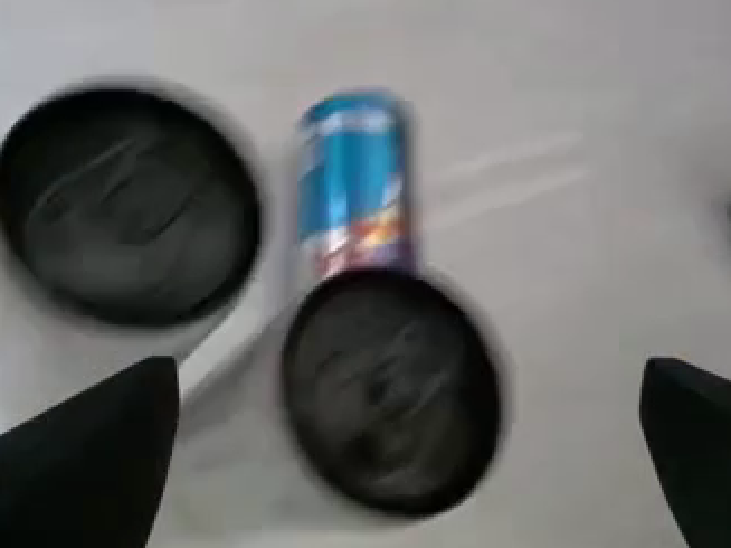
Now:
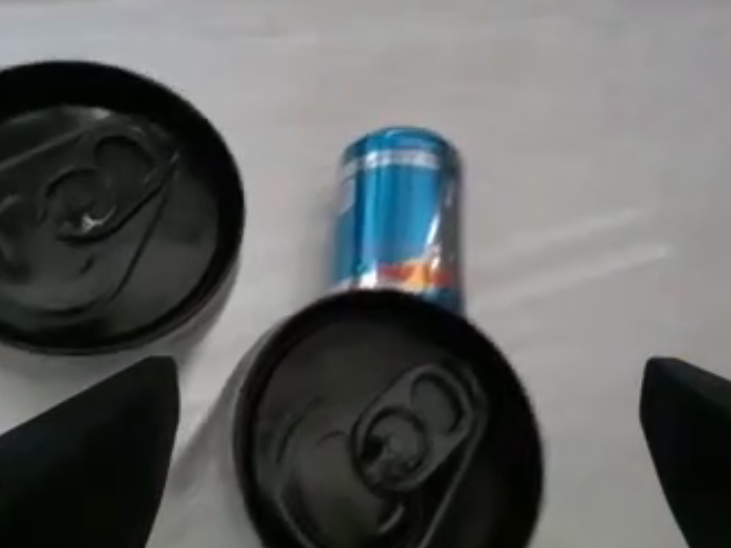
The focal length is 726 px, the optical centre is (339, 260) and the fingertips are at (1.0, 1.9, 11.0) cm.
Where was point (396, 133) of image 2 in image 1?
[350, 98]
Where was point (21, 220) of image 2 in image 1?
[89, 223]
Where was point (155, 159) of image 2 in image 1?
[184, 169]
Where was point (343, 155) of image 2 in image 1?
[301, 119]
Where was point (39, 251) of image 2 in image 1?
[108, 248]
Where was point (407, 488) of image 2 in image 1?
[408, 417]
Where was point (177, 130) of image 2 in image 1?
[197, 143]
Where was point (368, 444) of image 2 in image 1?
[377, 385]
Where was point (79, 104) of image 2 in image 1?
[117, 122]
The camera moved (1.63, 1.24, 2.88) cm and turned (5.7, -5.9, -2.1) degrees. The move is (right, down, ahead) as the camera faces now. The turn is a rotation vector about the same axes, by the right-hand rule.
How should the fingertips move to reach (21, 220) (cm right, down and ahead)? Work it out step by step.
Same point in image 1: (89, 223)
Lens distortion: small
Corrected for the turn = (89, 223) rotated by (-5.7, 5.9, 2.1) degrees = (170, 288)
Shift in x = 170 - 21 = 149 px
Pixels from centre = 170 - 339 = -169 px
Depth = (focal length * move right - pixels from centre * move ahead) / shift = (726 * 1.63 - (-169) * 2.88) / 149 = (1183.38 - (-486.72)) / 149 = 1670.1 / 149 = 11.2 cm
Right of the camera = (x - centre x) * depth / focal length = (21 - 339) * 11.2 / 726 = -4.9 cm
Down from the camera = (y - centre y) * depth / focal length = (220 - 260) * 11.2 / 726 = -0.6 cm
Offset = (right, down, depth) - fingertips = (-4.9, -0.6, 11.2) - (1.0, 1.9, 11.0) = (-5.9, -2.5, 0.2) cm
If I closed now, would that point be between the fingertips? no
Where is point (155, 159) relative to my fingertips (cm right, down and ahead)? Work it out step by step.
Same point in image 1: (184, 169)
Lens distortion: small
Corrected for the turn = (184, 169) rotated by (-5.7, 5.9, 2.1) degrees = (264, 238)
Shift in x = 264 - 155 = 109 px
Pixels from centre = 264 - 339 = -75 px
Depth = (focal length * move right - pixels from centre * move ahead) / shift = (726 * 1.63 - (-75) * 2.88) / 109 = (1183.38 - (-216)) / 109 = 1399.38 / 109 = 12.8 cm
Right of the camera = (x - centre x) * depth / focal length = (155 - 339) * 12.8 / 726 = -3.2 cm
Down from the camera = (y - centre y) * depth / focal length = (159 - 260) * 12.8 / 726 = -1.8 cm
Offset = (right, down, depth) - fingertips = (-3.2, -1.8, 12.8) - (1.0, 1.9, 11.0) = (-4.2, -3.7, 1.8) cm
If I closed now, would that point be between the fingertips? no
